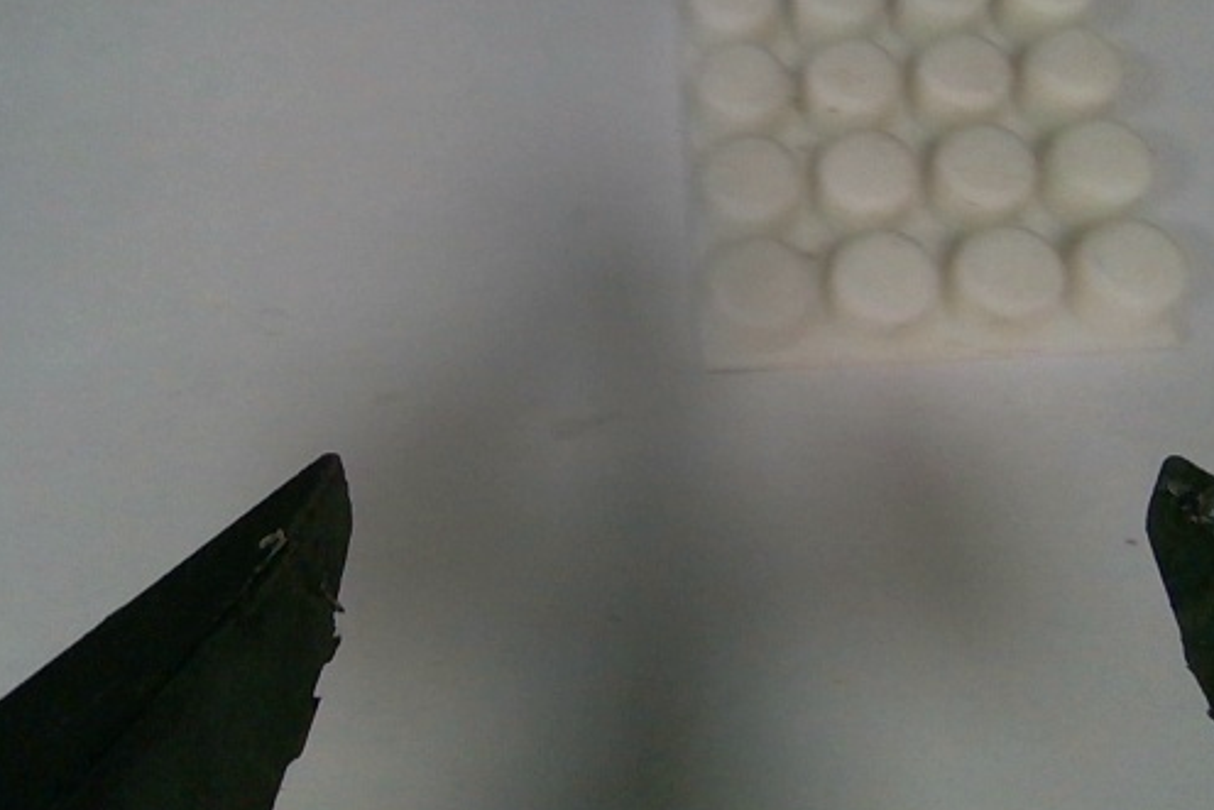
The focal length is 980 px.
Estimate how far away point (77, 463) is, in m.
0.245
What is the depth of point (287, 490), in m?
0.091
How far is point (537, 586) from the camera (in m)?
0.231
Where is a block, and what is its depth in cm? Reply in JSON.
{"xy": [921, 187], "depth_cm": 27.3}
